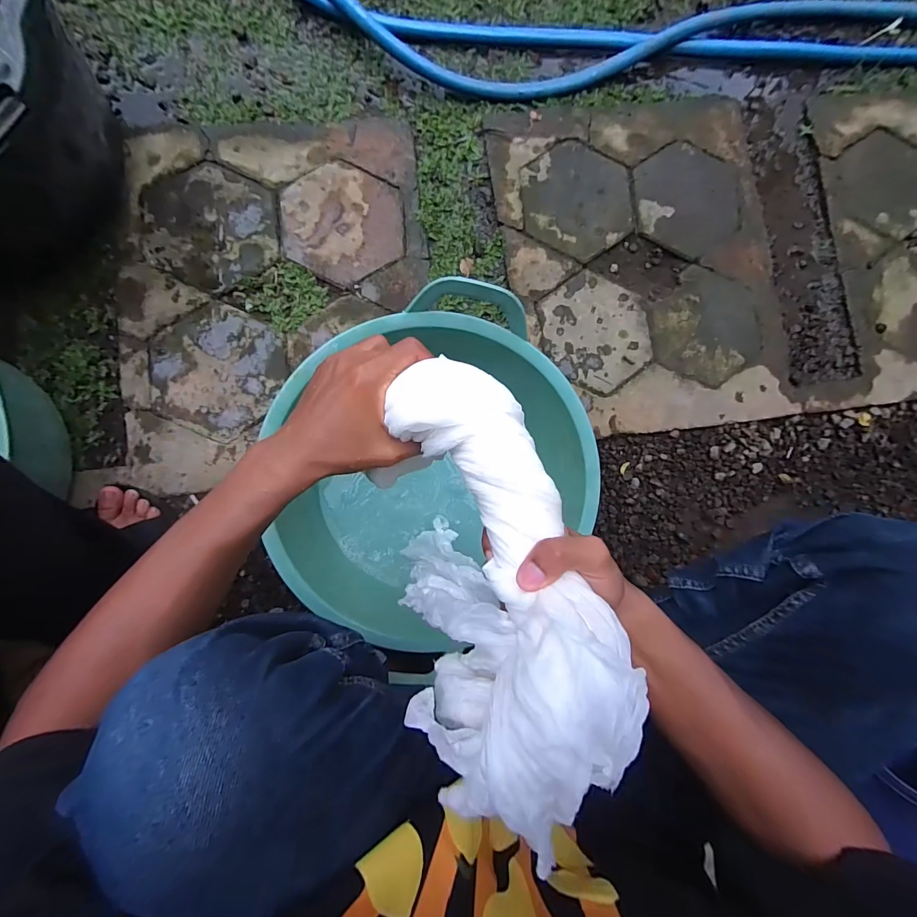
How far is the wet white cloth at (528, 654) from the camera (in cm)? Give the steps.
Edge pixels: (389, 387), (574, 816)
Real size ≈ 26.8 cm
Apparent size = sqrt((574 - 389)^2 + (816 - 387)^2) = 467 px
Focal length ≈ 400 px
Distance = focal length * real size / apparent size = 400 * 26.8 / 467 = 23.0 cm
